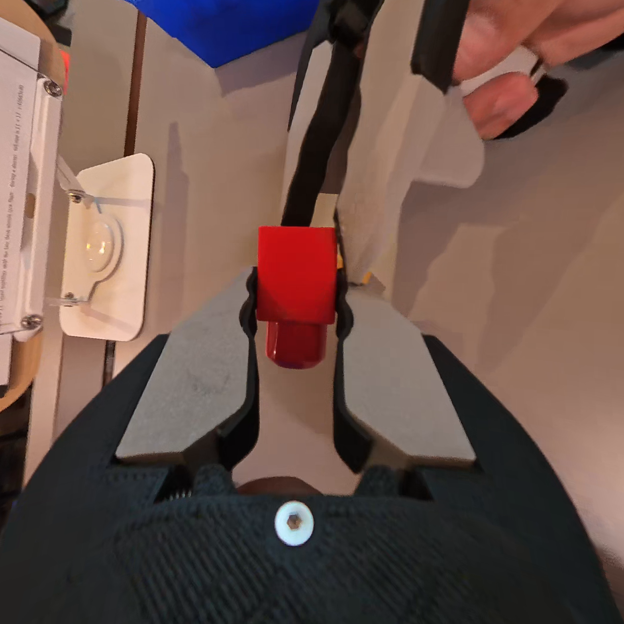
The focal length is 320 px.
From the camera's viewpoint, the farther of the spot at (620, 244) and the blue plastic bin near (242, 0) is the blue plastic bin near (242, 0).
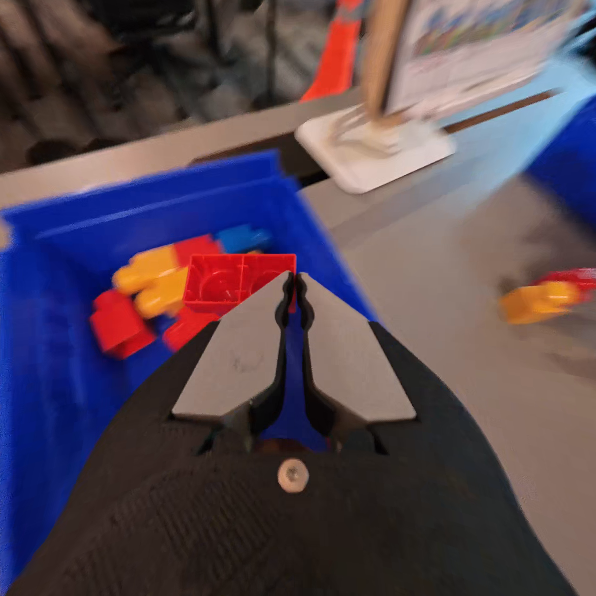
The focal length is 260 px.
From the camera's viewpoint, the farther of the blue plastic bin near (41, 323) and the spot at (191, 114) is the spot at (191, 114).
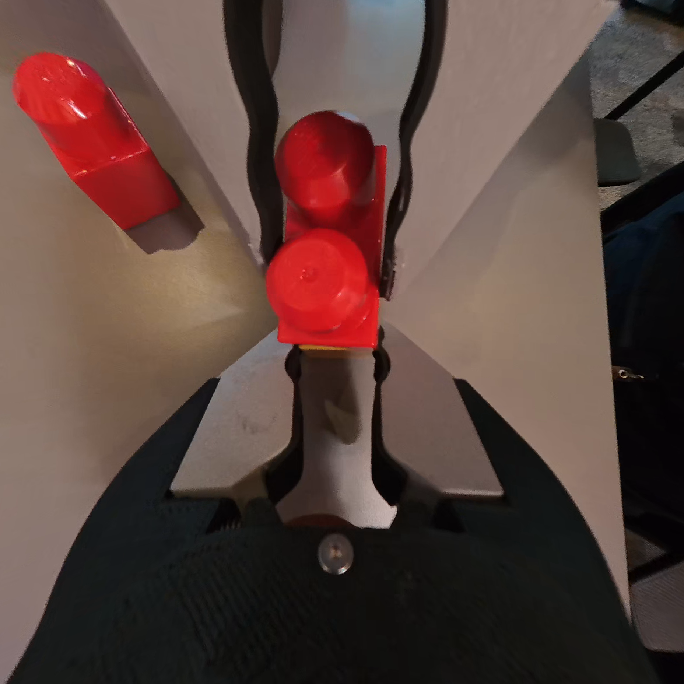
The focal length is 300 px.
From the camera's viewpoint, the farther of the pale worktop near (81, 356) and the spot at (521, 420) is the spot at (521, 420).
